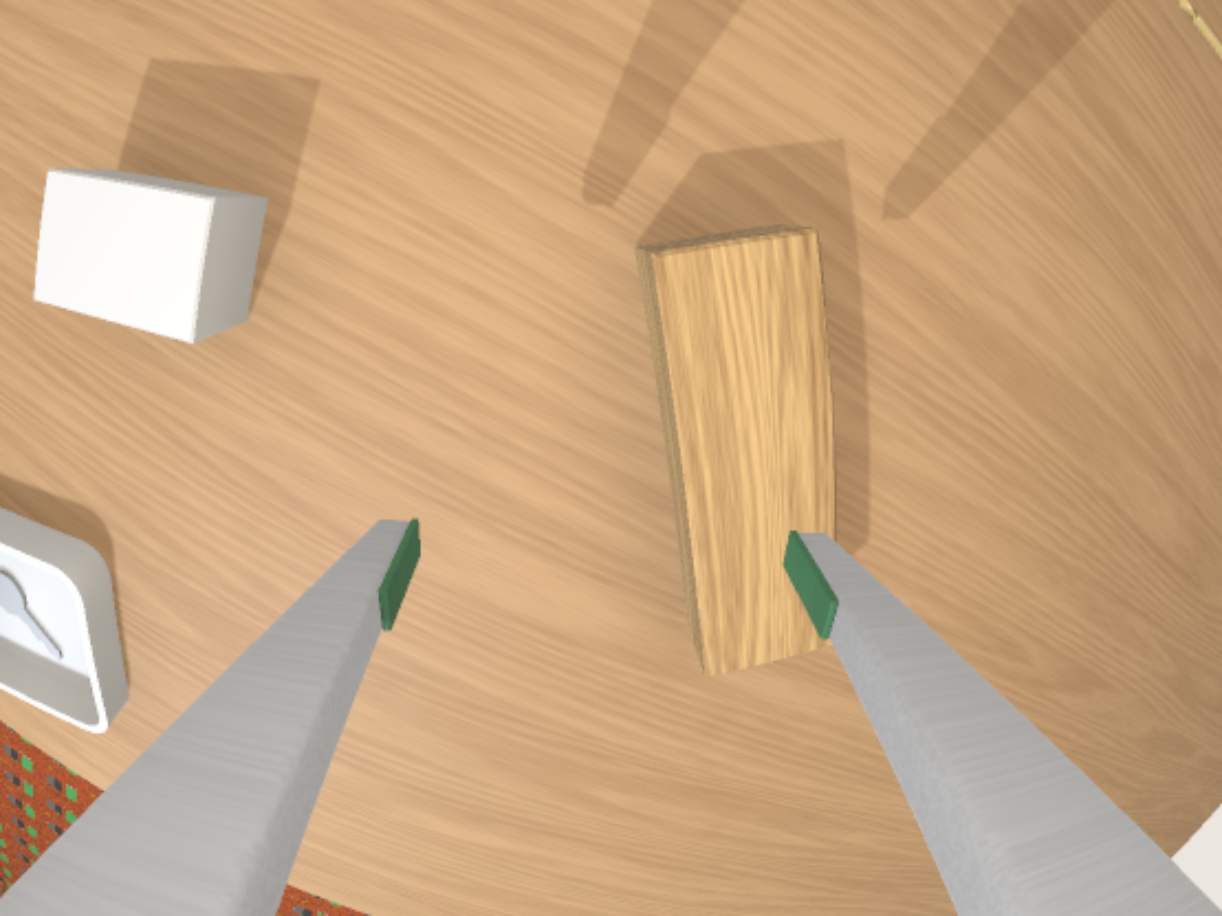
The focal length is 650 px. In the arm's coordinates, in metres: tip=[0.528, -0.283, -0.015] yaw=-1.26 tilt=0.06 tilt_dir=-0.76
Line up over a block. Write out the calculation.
Block: at (743, 428)
Where the gripper would land: (581, 423)
Gap right in the picture ≈ 0.043 m
Gap up in the picture ≈ 0.010 m
Picture right, in the arm's axes = (cos(yaw), sin(yaw)) = (cos(-1.26), sin(-1.26)) = (0.306, -0.952)
Picture up, in the arm's axes = (-sin(yaw), cos(yaw)) = (0.952, 0.306)
Move = gap right * picture right + gap up * picture up = 0.043 * (0.306, -0.952) + 0.010 * (0.952, 0.306) = (0.023, -0.038) m
Target = tip + move = (0.528, -0.283) + (0.023, -0.038) = (0.551, -0.321) m
Length of the move = sqrt(0.023^2 + (-0.038)^2) = 0.044 m
Already lined up (within 0.02 m)? 0.044 >= 0.02, so no
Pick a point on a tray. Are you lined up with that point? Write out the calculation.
Tray: at (47, 602)
Where the gripper would land: (581, 423)
Gap right in the picture ≈ -0.239 m
Gap up in the picture ≈ -0.096 m
Picture right, in the arm's axes = (cos(yaw), sin(yaw)) = (cos(-1.26), sin(-1.26)) = (0.306, -0.952)
Picture up, in the arm's axes = (-sin(yaw), cos(yaw)) = (0.952, 0.306)
Move = gap right * picture right + gap up * picture up = -0.239 * (0.306, -0.952) + (-0.096) * (0.952, 0.306) = (-0.165, 0.198) m
Target = tip + move = (0.528, -0.283) + (-0.165, 0.198) = (0.363, -0.085) m
Length of the move = sqrt((-0.165)^2 + 0.198^2) = 0.258 m
Lined up (within 0.02 m)? 0.258 >= 0.02, so no
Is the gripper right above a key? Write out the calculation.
Key: at (16, 606)
Where the gripper would land: (581, 423)
Gap right in the picture ≈ -0.260 m
Gap up in the picture ≈ -0.100 m
Picture right, in the arm's axes = (cos(yaw), sin(yaw)) = (cos(-1.26), sin(-1.26)) = (0.306, -0.952)
Picture up, in the arm's axes = (-sin(yaw), cos(yaw)) = (0.952, 0.306)
Move = gap right * picture right + gap up * picture up = -0.260 * (0.306, -0.952) + (-0.100) * (0.952, 0.306) = (-0.175, 0.217) m
Target = tip + move = (0.528, -0.283) + (-0.175, 0.217) = (0.353, -0.066) m
Length of the move = sqrt((-0.175)^2 + 0.217^2) = 0.279 m
Lined up (within 0.02 m)? 0.279 >= 0.02, so no
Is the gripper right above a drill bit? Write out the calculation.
Drill bit: at (1194, 16)
Where the gripper would land: (581, 423)
Gap right in the picture ≈ 0.282 m
Gap up in the picture ≈ 0.201 m
Picture right, in the arm's axes = (cos(yaw), sin(yaw)) = (cos(-1.26), sin(-1.26)) = (0.306, -0.952)
Picture up, in the arm's axes = (-sin(yaw), cos(yaw)) = (0.952, 0.306)
Move = gap right * picture right + gap up * picture up = 0.282 * (0.306, -0.952) + 0.201 * (0.952, 0.306) = (0.278, -0.207) m
Target = tip + move = (0.528, -0.283) + (0.278, -0.207) = (0.806, -0.490) m
Length of the move = sqrt(0.278^2 + (-0.207)^2) = 0.347 m
Lined up (within 0.02 m)? 0.347 >= 0.02, so no
